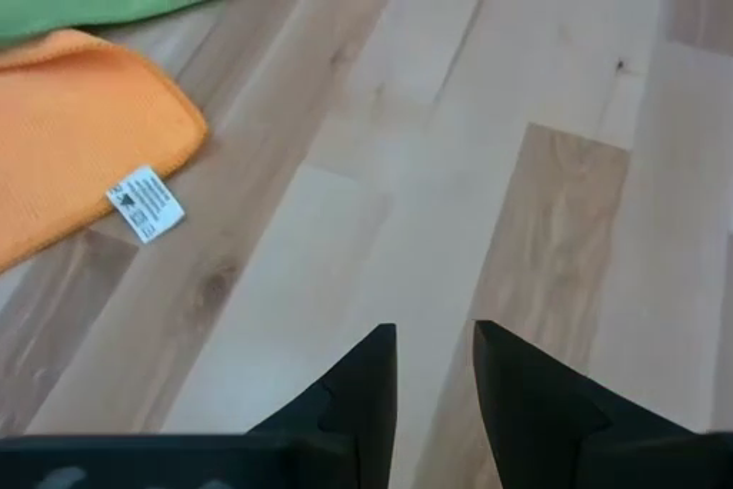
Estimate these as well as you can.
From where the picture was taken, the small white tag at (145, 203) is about 18.9 cm away.
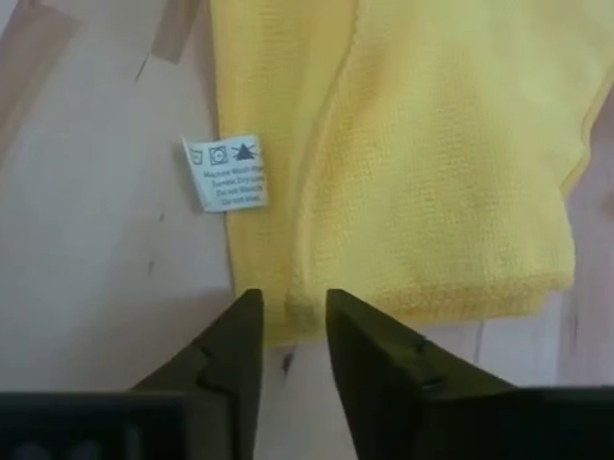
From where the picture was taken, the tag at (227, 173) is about 12.1 cm away.
